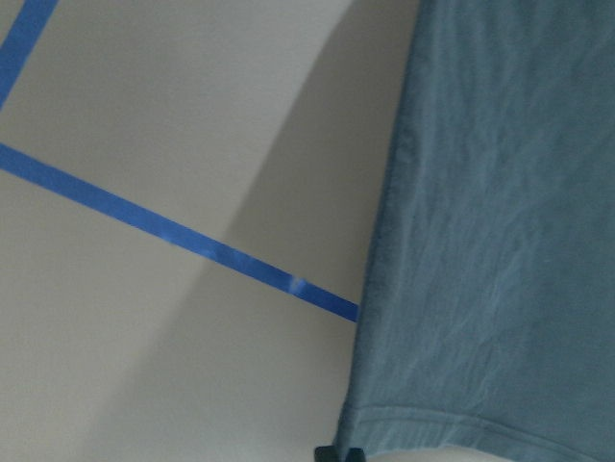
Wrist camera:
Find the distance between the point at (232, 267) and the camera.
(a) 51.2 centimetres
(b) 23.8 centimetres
(b) 23.8 centimetres
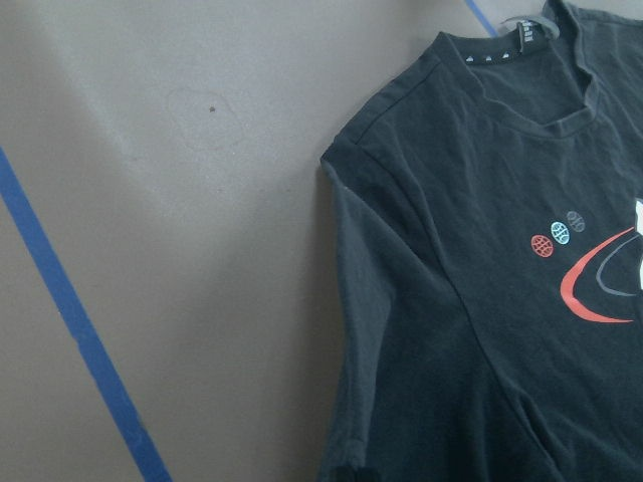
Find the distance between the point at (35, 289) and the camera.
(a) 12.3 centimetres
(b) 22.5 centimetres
(b) 22.5 centimetres
